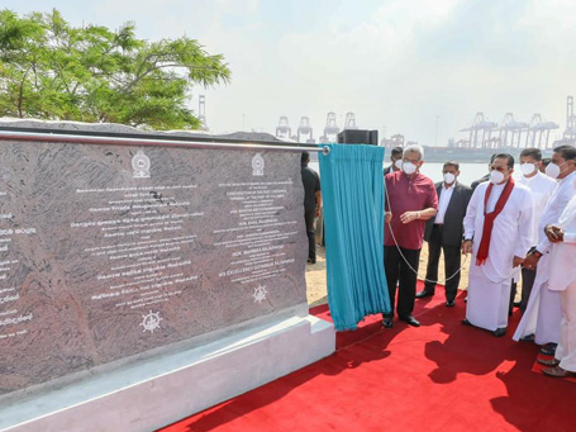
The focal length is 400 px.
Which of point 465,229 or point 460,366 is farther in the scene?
point 465,229

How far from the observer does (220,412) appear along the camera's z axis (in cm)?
241

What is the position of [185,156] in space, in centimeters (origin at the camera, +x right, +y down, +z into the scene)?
(-59, -35, 243)

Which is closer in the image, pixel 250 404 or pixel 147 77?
pixel 250 404

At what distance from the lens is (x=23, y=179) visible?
1964 mm

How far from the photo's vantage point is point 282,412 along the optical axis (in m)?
2.39

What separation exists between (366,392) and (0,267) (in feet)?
6.96

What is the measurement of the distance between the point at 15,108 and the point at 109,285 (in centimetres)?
909

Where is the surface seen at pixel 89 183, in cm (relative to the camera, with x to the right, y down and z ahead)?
(-99, -16, 213)

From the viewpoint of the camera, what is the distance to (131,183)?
2247mm

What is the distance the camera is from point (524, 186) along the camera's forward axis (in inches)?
133

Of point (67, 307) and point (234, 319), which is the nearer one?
point (67, 307)

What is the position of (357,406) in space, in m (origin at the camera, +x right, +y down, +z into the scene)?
(0.44, 1.18, 2.41)

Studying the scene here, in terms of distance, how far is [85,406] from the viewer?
2.02m

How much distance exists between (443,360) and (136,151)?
2.60 m

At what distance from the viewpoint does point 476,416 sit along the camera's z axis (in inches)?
88.2

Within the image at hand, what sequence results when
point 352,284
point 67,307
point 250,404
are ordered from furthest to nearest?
point 352,284
point 250,404
point 67,307

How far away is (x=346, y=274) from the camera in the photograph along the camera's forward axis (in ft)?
10.4

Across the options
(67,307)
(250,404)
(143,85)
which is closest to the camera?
(67,307)

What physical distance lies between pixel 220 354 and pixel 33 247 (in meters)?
1.15

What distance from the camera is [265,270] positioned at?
113 inches

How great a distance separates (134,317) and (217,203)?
806 mm

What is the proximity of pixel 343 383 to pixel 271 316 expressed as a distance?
2.29 ft
